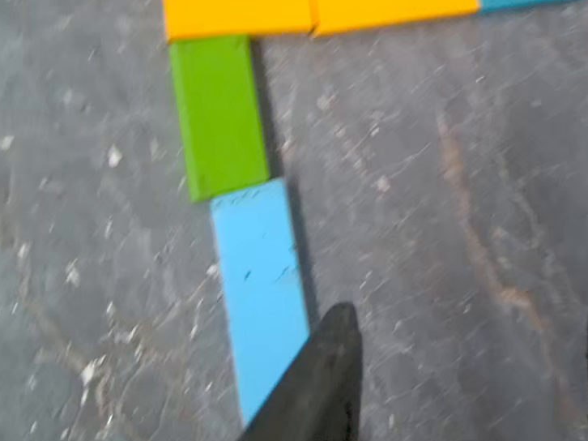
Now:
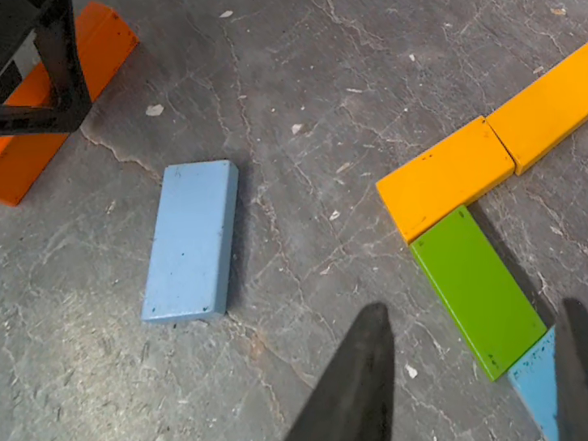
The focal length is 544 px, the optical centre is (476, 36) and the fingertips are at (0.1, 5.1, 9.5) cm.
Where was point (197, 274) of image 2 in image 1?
out of view
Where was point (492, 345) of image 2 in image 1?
[208, 169]
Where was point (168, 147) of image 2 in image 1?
out of view
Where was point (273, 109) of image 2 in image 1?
out of view
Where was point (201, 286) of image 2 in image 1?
out of view
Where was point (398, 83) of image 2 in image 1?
out of view
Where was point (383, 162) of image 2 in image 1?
out of view
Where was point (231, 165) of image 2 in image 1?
out of view
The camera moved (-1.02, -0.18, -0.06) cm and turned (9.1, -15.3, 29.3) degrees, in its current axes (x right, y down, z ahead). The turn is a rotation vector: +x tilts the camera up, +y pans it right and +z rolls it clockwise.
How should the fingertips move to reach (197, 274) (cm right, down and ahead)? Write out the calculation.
Match in image 1: out of view, so can't triangulate
Estimated depth ≈ 22.8 cm
Right of the camera ≈ -11.7 cm
Down from the camera ≈ 9.3 cm
Offset = (right, down, depth) - fingertips = (-11.7, 9.3, 22.8) - (0.1, 5.1, 9.5) = (-11.8, 4.2, 13.3) cm
Would the fingertips close on that exact spot? no
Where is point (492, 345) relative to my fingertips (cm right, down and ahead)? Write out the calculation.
Match in image 1: (208, 169)
Lens distortion: small, but non-square pixels can throw off triangulation
Estimated depth ≈ 22.3 cm
Right of the camera ≈ 0.6 cm
Down from the camera ≈ 11.8 cm
Offset = (right, down, depth) - fingertips = (0.6, 11.8, 22.3) - (0.1, 5.1, 9.5) = (0.5, 6.7, 12.8) cm
Would the fingertips close on that exact spot? no
